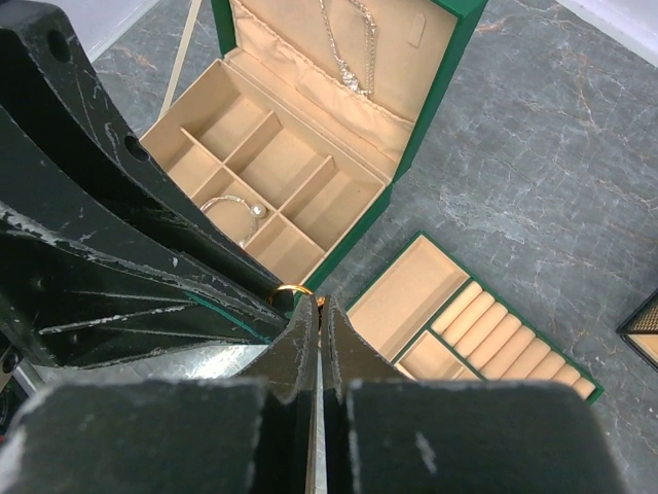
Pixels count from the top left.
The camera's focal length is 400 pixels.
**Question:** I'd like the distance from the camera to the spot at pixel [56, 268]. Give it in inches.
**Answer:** 4.5 inches.

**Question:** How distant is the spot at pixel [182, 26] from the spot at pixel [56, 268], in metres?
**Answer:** 0.489 metres.

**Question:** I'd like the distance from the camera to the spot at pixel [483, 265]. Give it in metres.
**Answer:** 0.405 metres.

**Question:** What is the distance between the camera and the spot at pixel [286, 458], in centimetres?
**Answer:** 5.2 centimetres.

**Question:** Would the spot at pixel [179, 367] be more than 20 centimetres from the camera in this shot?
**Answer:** Yes.

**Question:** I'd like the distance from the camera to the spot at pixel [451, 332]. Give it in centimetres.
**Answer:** 37.6 centimetres.

